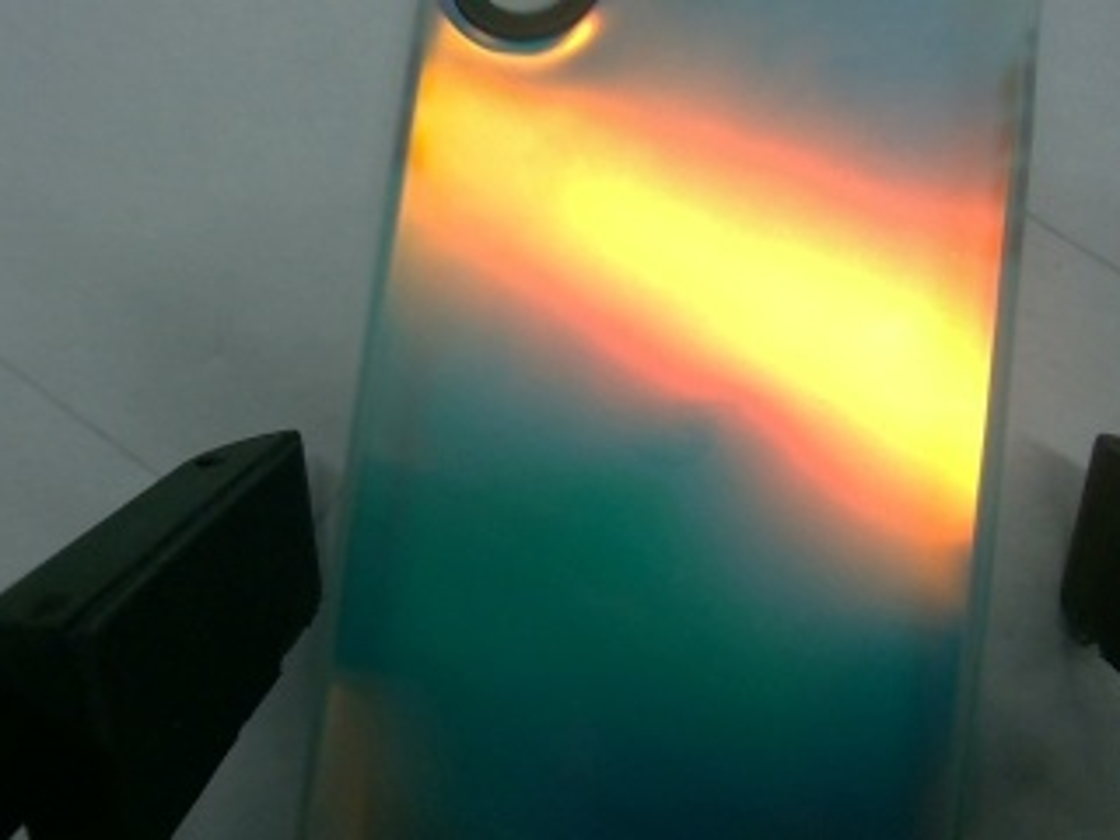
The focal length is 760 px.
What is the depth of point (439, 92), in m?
0.10
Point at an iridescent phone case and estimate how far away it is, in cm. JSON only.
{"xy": [659, 614], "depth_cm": 8.6}
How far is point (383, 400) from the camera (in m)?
0.10
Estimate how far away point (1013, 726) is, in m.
0.10
